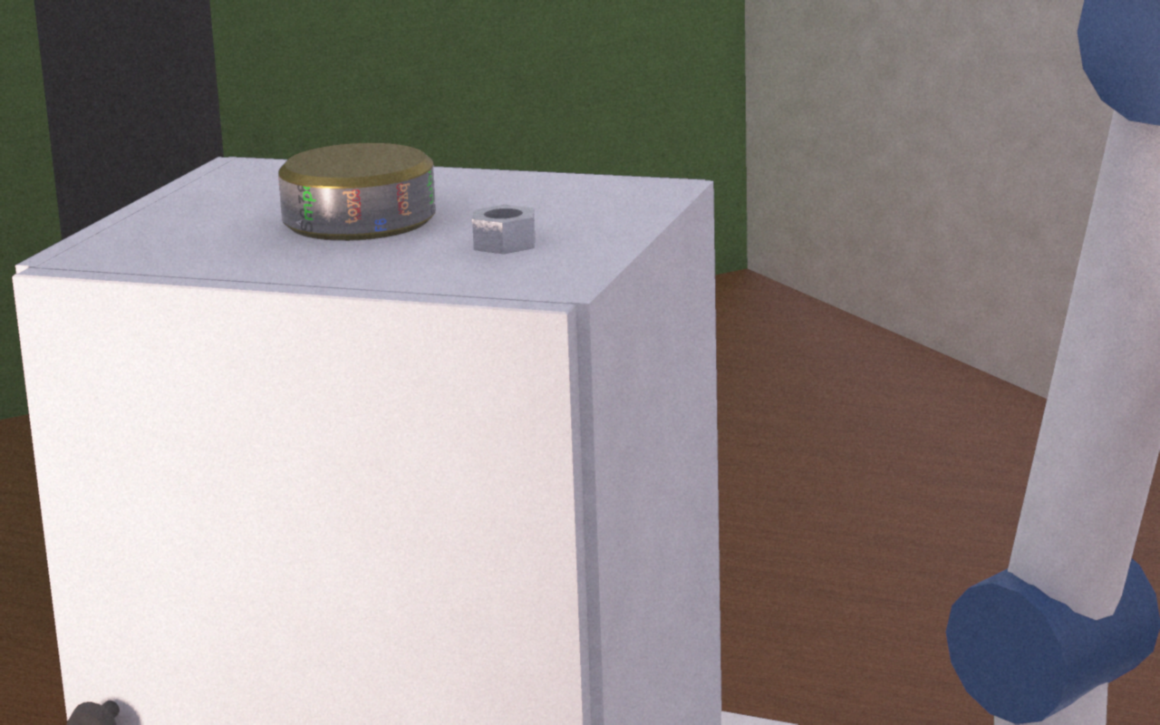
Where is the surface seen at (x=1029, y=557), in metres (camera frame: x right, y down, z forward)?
(0.282, 0.122, 1.393)

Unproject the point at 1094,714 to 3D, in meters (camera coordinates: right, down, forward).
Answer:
(0.330, 0.226, 1.429)

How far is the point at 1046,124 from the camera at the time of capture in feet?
14.837

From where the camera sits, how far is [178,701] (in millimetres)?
1216

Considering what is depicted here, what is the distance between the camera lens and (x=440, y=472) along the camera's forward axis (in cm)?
111.7

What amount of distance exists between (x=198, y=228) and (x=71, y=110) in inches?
107.19

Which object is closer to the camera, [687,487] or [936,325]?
[687,487]

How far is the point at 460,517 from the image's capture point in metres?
1.122

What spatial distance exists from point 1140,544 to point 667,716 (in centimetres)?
286.8

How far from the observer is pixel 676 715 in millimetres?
1294

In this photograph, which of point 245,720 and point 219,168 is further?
point 219,168

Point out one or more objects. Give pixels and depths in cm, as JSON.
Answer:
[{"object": "nut", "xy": [503, 228], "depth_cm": 115.8}]

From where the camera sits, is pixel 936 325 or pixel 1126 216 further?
pixel 936 325

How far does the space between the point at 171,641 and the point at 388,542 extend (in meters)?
0.150

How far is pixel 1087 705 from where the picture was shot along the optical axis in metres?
1.424

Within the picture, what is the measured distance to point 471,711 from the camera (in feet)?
3.800

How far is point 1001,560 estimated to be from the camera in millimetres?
3933

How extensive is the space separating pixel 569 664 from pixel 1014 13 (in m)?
3.632
